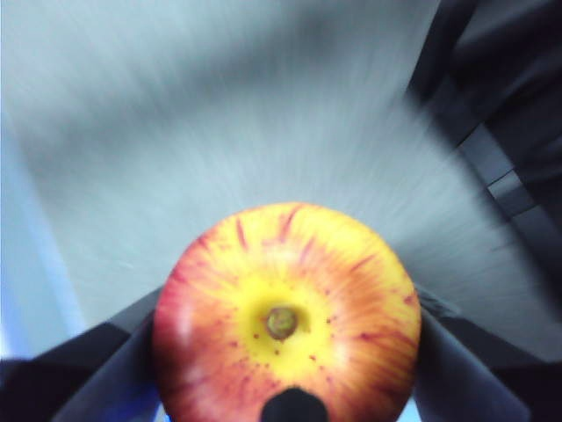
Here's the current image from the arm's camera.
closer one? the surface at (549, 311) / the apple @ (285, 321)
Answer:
the apple @ (285, 321)
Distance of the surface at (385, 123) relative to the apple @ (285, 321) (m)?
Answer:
about 0.199m
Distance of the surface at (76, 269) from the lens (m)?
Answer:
about 0.251m
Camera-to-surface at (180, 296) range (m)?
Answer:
about 0.090m
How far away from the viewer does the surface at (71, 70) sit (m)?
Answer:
about 0.284m
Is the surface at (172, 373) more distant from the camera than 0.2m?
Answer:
no
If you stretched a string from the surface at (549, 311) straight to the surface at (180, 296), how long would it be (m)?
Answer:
about 0.221m
